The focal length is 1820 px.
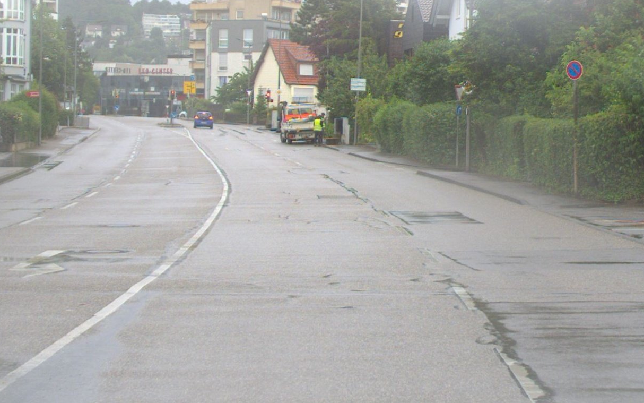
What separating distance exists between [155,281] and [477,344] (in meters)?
6.00

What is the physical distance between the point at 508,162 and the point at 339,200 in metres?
20.2

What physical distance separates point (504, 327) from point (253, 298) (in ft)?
10.9

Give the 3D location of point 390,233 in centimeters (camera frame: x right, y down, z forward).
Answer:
(104, 48, 2753)

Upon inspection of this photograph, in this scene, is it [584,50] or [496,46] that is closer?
[584,50]

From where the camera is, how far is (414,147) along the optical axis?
259ft

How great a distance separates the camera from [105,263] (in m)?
21.6

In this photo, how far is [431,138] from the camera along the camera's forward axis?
2899 inches

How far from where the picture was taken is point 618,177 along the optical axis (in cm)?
3890

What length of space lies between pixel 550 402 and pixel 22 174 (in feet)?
145

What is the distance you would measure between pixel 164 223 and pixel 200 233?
312 centimetres

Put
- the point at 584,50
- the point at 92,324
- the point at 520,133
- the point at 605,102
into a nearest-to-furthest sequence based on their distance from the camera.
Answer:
the point at 92,324
the point at 605,102
the point at 584,50
the point at 520,133

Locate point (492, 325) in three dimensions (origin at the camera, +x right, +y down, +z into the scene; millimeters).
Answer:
(1405, 1020, 15003)

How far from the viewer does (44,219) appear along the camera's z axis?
31.6 metres

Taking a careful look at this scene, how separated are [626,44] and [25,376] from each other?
3623 centimetres

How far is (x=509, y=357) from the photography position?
12.8 meters

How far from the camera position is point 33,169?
57.4m

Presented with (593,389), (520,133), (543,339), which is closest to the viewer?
(593,389)

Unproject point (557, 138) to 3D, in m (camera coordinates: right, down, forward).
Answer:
(5.99, -1.60, 46.14)

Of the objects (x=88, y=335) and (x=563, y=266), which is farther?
(x=563, y=266)

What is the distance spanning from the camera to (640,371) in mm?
11956

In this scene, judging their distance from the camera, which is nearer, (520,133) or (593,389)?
(593,389)

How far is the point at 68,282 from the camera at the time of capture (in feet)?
61.8
